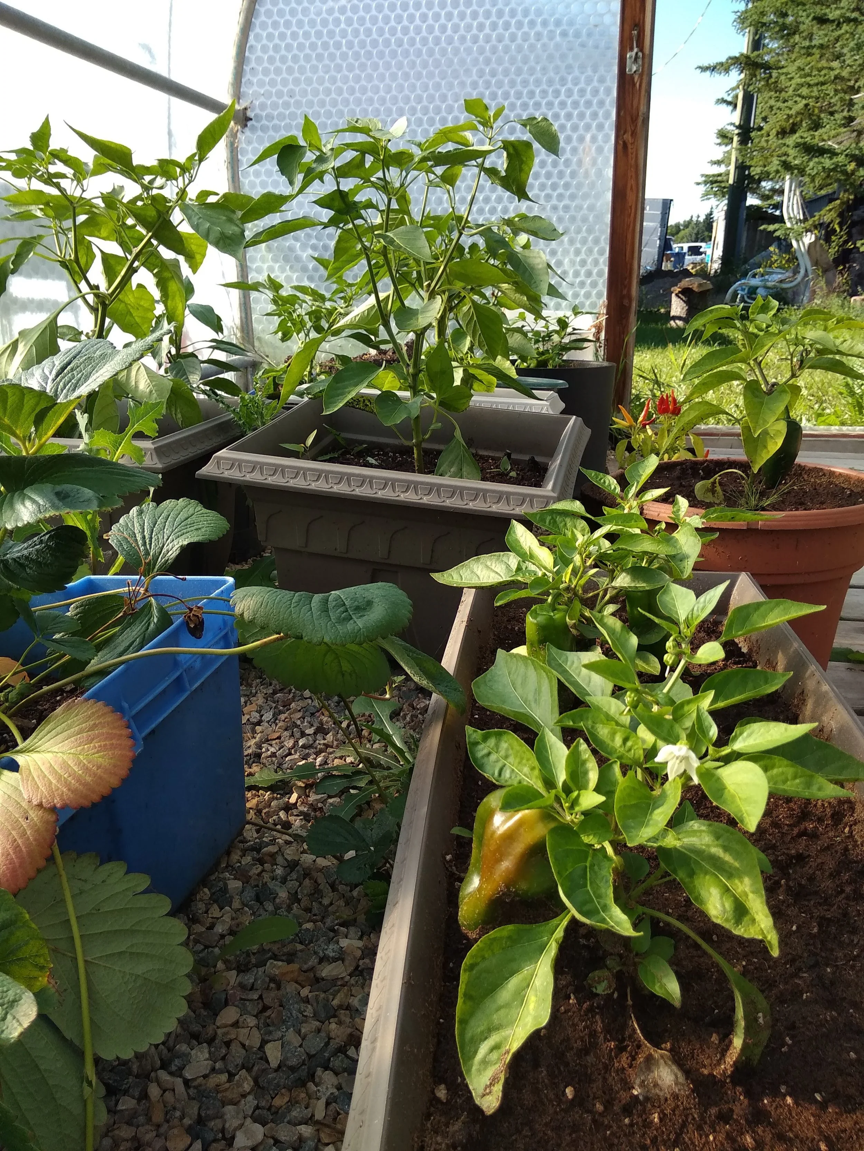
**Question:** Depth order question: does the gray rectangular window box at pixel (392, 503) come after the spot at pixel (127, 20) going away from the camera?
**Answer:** Nope.

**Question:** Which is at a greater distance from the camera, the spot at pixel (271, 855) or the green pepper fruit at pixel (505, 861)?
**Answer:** spot at pixel (271, 855)

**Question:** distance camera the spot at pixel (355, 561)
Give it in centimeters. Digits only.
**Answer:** 123.2

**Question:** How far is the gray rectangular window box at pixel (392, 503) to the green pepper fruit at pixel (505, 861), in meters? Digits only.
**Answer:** 0.554

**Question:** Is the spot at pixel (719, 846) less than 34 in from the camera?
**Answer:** Yep.

